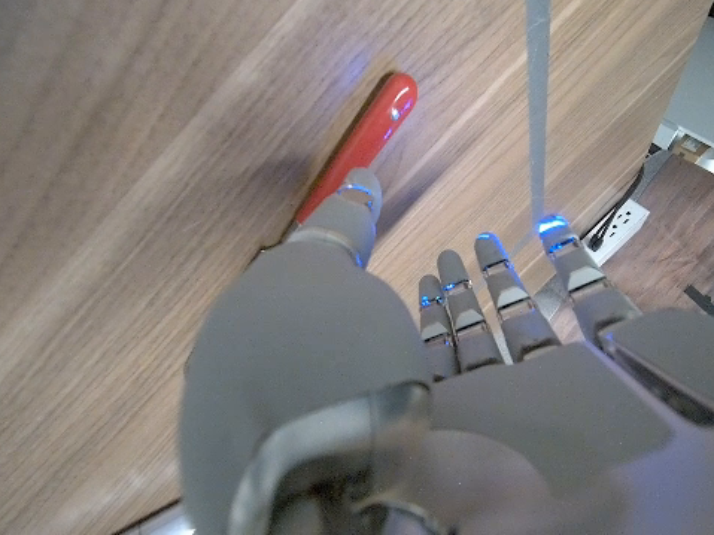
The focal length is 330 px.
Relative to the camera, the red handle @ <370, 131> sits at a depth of 16.8 cm.
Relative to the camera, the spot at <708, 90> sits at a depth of 123.0 cm.
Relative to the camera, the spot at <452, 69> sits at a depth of 18.3 cm.
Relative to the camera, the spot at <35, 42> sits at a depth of 10.7 cm.
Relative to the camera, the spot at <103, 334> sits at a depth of 17.6 cm.
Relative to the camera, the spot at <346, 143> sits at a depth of 17.2 cm.
